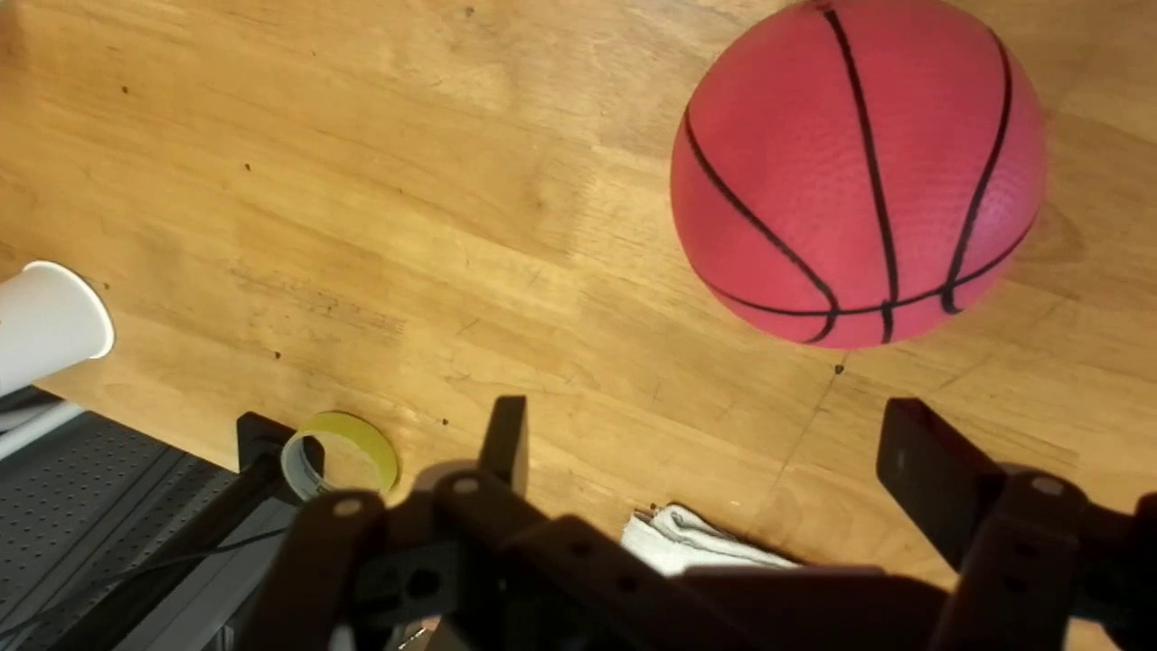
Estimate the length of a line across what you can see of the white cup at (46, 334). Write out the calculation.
Real size ~ 8.0 cm
Endpoints: (22, 272), (60, 369)
Size in pixels = sqrt((60 - 22)**2 + (369 - 272)**2) = 104 px
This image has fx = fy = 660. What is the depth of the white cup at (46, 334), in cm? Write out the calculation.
Depth = focal length * real size / size in pixels = 660 * 8.0 / 104 = 50.8 cm
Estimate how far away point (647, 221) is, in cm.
36.3
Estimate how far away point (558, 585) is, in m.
0.09
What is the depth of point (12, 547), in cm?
99.0
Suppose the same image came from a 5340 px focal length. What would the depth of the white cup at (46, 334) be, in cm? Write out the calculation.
Depth = focal length * real size / size in pixels = 5340 * 8.0 / 104 = 410.8 cm
